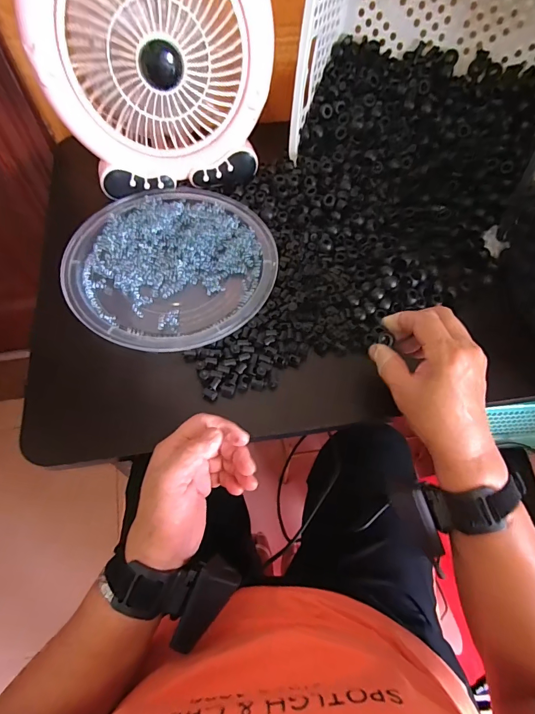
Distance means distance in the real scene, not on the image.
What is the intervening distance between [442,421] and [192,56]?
1.434 feet

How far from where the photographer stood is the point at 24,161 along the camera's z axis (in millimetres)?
603

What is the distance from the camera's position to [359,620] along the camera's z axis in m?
0.32

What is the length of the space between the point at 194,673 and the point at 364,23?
0.71 meters

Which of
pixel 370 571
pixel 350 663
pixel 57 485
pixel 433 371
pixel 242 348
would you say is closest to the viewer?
pixel 350 663

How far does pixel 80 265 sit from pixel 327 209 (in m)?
0.30

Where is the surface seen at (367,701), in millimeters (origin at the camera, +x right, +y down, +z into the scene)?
(58, 199, 198)

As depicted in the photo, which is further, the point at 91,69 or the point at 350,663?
the point at 91,69

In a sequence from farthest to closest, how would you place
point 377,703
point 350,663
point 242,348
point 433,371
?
point 242,348, point 433,371, point 350,663, point 377,703

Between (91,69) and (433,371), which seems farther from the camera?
(91,69)

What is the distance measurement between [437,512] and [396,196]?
385 millimetres

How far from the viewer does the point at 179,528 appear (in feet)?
0.88

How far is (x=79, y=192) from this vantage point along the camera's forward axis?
0.64m

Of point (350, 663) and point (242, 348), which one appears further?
point (242, 348)

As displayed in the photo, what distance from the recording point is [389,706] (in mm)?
195

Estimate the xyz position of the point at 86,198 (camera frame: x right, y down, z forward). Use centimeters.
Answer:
(-29.4, -25.2, 64.9)

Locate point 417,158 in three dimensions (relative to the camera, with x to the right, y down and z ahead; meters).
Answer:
(0.193, -0.250, 0.517)

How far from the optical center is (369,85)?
1.718 feet

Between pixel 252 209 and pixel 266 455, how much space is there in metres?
0.59

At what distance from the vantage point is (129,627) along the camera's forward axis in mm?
274

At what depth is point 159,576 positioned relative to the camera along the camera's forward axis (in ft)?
0.86

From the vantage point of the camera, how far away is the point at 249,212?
49.8 centimetres

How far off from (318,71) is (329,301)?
32.0cm
